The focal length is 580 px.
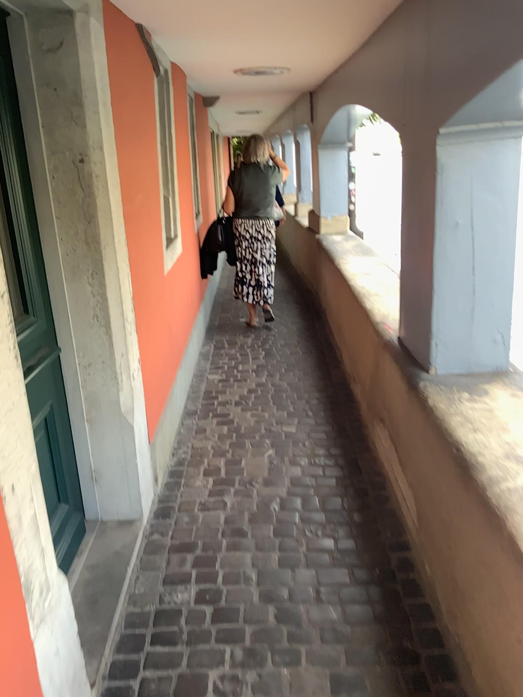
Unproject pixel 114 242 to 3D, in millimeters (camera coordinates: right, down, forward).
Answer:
(-521, -352, 2072)

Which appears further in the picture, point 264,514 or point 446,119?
point 264,514

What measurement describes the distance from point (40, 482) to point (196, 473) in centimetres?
98

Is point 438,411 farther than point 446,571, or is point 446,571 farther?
point 438,411

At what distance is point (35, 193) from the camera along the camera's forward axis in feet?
6.04

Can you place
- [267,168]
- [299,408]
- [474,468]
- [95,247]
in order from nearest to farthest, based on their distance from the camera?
[474,468]
[95,247]
[299,408]
[267,168]

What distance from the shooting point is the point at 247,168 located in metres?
4.82

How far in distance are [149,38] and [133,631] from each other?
2.43 meters

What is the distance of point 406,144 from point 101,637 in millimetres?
2052

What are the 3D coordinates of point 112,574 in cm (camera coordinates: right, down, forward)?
(-54, 85, 210)

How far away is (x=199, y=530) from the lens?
2383 millimetres

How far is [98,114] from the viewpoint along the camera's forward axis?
1.93m

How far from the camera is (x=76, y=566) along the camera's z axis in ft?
6.85

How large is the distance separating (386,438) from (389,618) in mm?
909

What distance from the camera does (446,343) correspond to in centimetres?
210

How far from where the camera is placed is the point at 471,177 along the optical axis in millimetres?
1942

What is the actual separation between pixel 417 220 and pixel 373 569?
51.9 inches

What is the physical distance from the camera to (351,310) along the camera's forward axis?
11.8 ft

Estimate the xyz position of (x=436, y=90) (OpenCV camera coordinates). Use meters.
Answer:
(0.56, -0.80, 1.86)

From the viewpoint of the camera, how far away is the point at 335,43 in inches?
117

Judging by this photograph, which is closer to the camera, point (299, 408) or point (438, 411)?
point (438, 411)

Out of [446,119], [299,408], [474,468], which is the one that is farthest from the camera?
[299,408]

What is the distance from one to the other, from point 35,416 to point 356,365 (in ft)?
6.70
